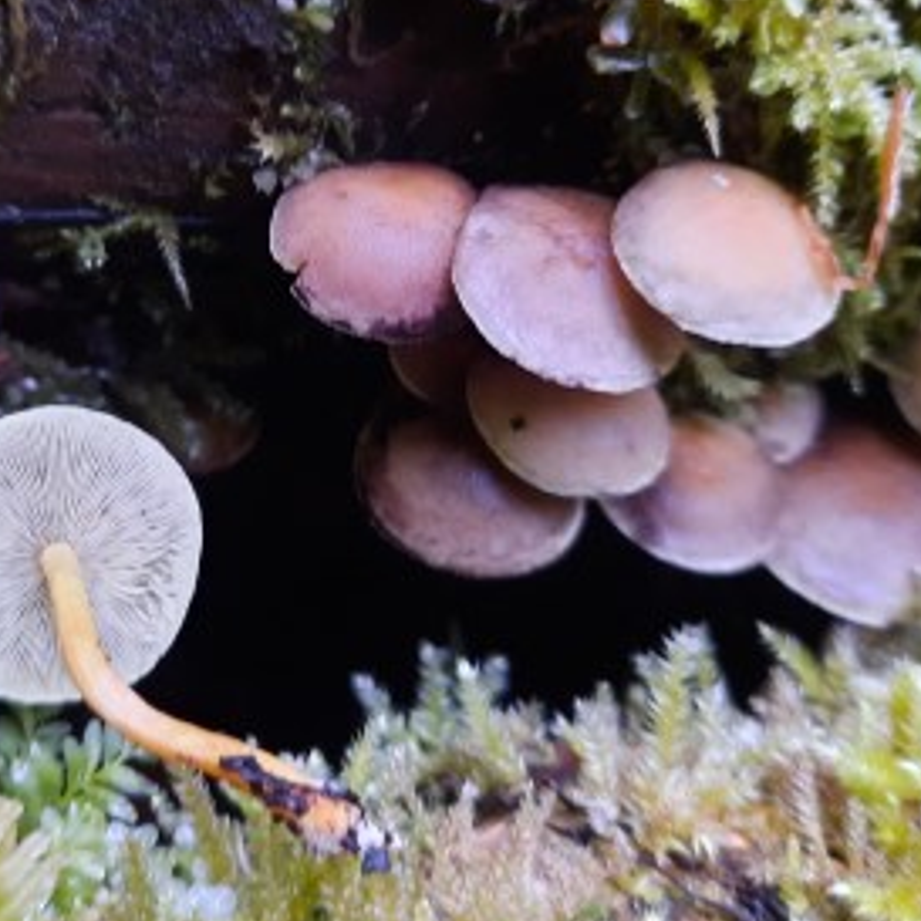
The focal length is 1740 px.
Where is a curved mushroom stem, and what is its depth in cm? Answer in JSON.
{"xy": [200, 743], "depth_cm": 22.5}
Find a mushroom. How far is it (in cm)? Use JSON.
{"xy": [86, 595], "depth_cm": 25.5}
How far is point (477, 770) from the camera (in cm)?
24.8
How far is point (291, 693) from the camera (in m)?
0.342
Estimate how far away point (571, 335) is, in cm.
24.4
